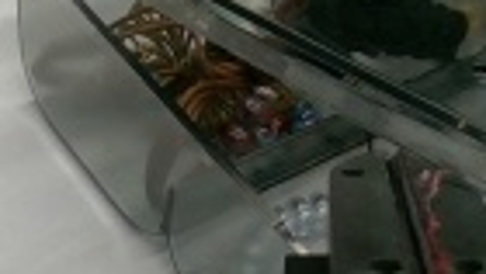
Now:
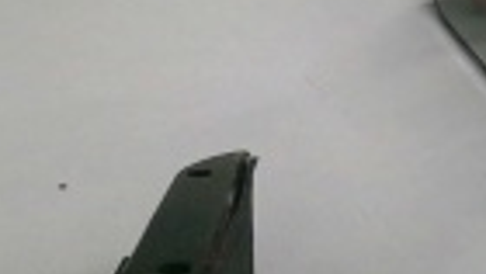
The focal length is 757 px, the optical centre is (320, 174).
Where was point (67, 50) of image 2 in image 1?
out of view
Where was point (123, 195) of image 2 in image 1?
out of view
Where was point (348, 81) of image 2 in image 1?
out of view
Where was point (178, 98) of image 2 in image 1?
out of view
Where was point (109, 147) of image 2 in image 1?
out of view
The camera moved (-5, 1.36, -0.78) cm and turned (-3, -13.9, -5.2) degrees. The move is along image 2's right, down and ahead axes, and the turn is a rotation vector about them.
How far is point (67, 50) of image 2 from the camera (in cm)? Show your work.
In image 1: out of view, so can't triangulate
Depth ≈ 17.3 cm
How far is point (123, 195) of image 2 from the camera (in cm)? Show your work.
In image 1: out of view, so can't triangulate
Depth ≈ 15.2 cm
